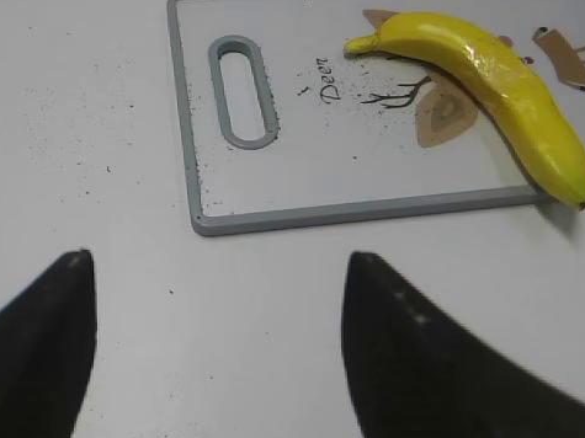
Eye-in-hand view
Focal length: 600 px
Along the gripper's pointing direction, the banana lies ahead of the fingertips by 10.9 inches.
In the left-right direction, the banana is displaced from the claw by 7.6 inches right.
